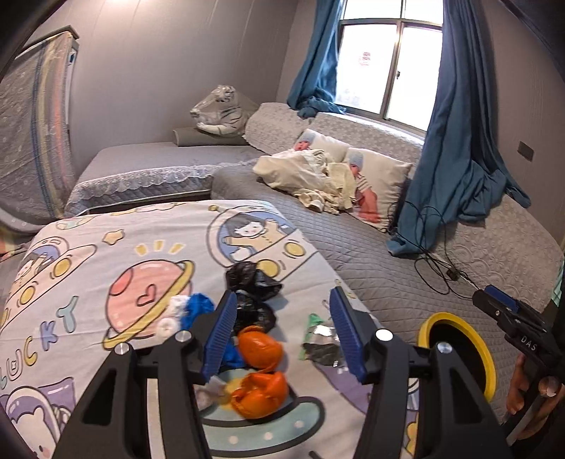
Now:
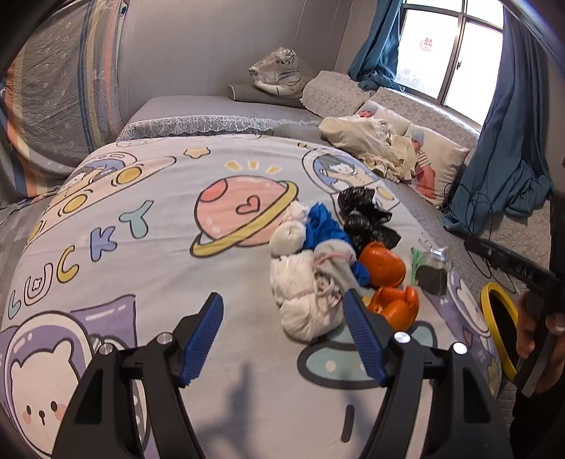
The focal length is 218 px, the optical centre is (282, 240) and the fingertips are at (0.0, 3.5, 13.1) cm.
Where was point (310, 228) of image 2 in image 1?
[184, 321]
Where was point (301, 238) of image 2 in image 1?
[173, 333]
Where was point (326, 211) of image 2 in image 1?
[199, 302]
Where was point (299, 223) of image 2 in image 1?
[172, 320]
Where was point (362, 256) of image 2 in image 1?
[238, 341]
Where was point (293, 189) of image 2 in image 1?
[189, 269]
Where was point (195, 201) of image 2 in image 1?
[107, 295]
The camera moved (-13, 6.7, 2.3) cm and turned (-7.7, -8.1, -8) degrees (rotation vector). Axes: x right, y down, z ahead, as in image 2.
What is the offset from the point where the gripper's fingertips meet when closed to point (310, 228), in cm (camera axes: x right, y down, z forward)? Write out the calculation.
In image 1: (184, 321)
Lens distortion: too large to triangulate
Depth ≈ 24.6 cm
Right of the camera = (x - centre x) * depth / focal length = (310 - 282) * 24.6 / 218 = 3.2 cm
Down from the camera = (y - centre y) * depth / focal length = (228 - 240) * 24.6 / 218 = -1.4 cm
From the fingertips = (right, down, depth) - fingertips = (3.2, -1.4, 24.6) - (0.0, 3.5, 13.1) = (3.2, -4.9, 11.5) cm
If I closed now, would that point be between the fingertips? no
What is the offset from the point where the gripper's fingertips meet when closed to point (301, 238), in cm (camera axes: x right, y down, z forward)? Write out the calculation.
In image 1: (173, 333)
Lens distortion: too large to triangulate
Depth ≈ 22.9 cm
Right of the camera = (x - centre x) * depth / focal length = (301 - 282) * 22.9 / 218 = 2.0 cm
Down from the camera = (y - centre y) * depth / focal length = (238 - 240) * 22.9 / 218 = -0.2 cm
From the fingertips = (right, down, depth) - fingertips = (2.0, -0.2, 22.9) - (0.0, 3.5, 13.1) = (2.0, -3.7, 9.8) cm
If I closed now, would that point be between the fingertips? no
